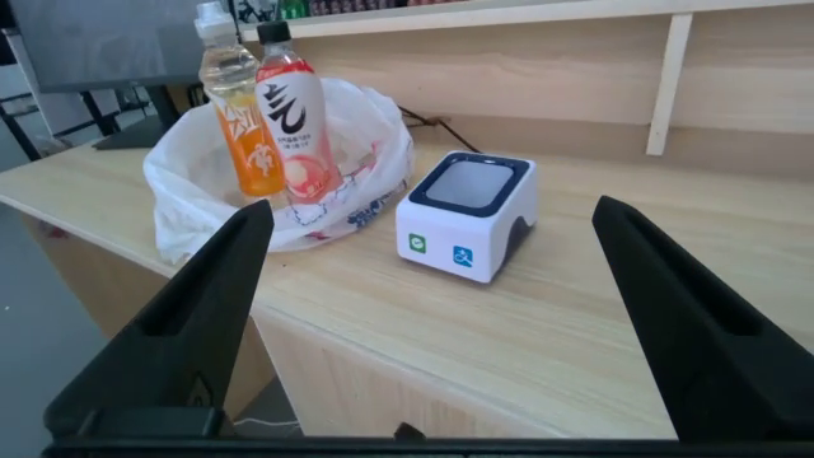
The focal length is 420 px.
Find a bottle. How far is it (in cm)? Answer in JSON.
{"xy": [289, 87], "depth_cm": 40.1}
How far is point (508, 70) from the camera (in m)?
0.660
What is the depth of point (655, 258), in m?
0.091
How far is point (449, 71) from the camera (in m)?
0.712
